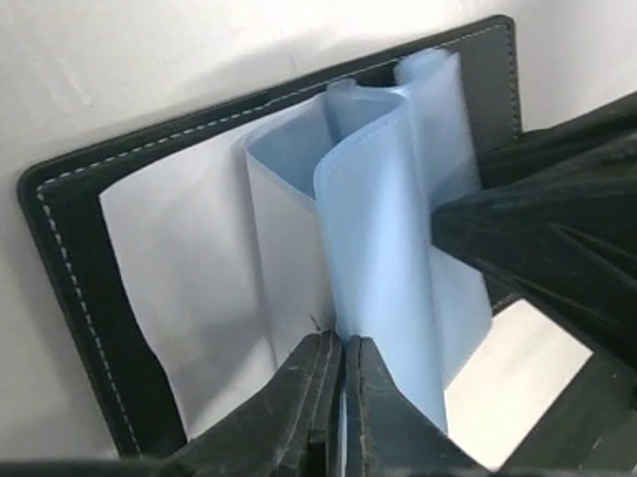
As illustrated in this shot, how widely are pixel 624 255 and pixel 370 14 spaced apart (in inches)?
3.50

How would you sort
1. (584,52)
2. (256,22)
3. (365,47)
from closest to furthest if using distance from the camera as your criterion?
(256,22)
(365,47)
(584,52)

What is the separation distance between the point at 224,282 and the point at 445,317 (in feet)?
0.234

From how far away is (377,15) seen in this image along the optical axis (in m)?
0.173

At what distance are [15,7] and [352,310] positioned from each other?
0.085 metres

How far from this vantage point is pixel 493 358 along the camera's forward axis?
25.5 cm

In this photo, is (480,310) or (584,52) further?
(584,52)

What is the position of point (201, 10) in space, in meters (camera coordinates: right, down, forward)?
(-0.024, -0.048, 0.141)

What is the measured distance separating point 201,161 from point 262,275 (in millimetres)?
32

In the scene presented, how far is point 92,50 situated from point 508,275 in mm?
114

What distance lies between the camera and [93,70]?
12.9 cm

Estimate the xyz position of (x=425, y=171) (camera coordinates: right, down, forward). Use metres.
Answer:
(0.028, -0.018, 0.171)

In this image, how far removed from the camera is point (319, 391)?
10.2cm

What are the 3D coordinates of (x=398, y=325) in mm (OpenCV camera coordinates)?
(20, 21, 156)

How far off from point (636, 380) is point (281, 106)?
0.111 m

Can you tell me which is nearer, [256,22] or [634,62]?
[256,22]

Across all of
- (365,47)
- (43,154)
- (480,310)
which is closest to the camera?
(43,154)

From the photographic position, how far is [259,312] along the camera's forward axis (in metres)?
0.162

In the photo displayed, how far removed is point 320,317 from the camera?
144 mm

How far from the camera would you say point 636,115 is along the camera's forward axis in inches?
6.60

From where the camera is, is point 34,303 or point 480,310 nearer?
point 34,303

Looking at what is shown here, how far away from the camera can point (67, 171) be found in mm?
128

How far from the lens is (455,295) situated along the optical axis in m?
0.196
